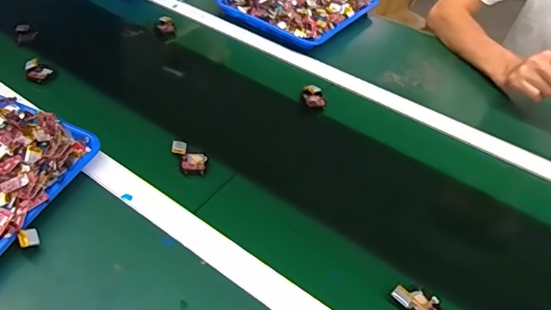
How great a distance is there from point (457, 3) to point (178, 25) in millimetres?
650

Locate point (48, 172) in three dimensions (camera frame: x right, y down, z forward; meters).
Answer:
(-0.266, 0.022, 0.502)

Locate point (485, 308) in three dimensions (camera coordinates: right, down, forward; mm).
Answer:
(524, 389, 1299)

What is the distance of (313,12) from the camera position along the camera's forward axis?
0.920 meters

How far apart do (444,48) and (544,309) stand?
69.9 cm

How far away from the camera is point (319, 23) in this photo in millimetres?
901

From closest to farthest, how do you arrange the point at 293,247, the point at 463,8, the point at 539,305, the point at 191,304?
the point at 191,304 < the point at 293,247 < the point at 463,8 < the point at 539,305

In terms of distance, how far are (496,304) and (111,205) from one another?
1.104 meters

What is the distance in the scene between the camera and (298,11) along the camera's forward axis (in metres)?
0.909

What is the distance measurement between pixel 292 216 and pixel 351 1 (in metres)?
0.567

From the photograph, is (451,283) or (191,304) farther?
(451,283)

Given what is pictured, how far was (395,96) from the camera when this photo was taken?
84.1 cm

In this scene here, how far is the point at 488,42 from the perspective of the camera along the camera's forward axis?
2.949 feet

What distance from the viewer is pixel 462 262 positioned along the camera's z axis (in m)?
1.317

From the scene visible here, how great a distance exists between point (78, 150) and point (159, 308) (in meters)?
0.219

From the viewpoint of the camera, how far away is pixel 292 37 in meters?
0.862

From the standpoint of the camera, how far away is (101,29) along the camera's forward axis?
1112 millimetres

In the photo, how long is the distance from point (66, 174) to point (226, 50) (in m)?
0.878

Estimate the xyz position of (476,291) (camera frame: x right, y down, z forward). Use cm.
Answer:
(50.8, 35.0, 130.6)

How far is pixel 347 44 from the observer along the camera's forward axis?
97.7 centimetres

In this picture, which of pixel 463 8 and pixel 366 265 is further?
pixel 463 8

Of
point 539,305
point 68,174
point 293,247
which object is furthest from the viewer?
point 539,305

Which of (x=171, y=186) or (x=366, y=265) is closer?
(x=366, y=265)
